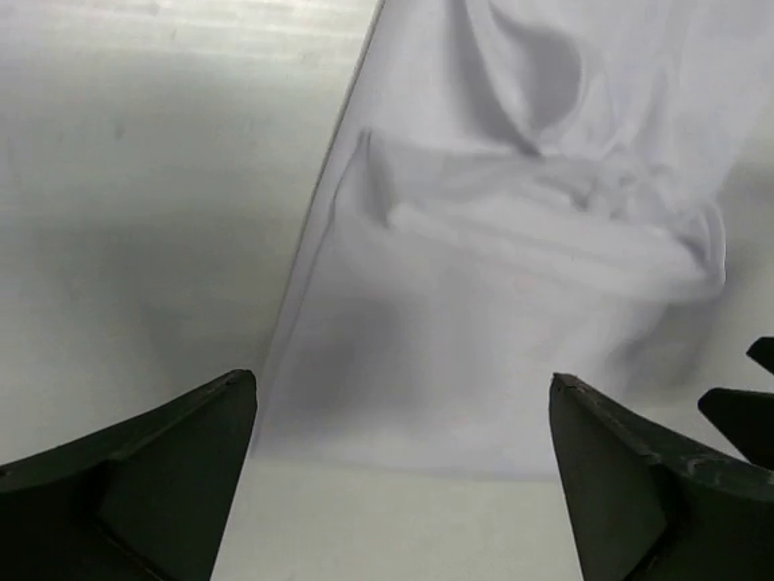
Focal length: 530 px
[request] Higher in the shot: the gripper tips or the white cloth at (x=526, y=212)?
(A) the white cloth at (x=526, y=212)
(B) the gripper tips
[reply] A
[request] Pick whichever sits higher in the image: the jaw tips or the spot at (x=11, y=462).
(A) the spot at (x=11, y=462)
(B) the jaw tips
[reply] B
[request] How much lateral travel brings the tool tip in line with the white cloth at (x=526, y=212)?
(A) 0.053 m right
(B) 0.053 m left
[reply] A
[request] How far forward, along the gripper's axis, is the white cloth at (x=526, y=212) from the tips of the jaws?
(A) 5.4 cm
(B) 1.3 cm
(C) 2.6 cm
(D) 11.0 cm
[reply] D
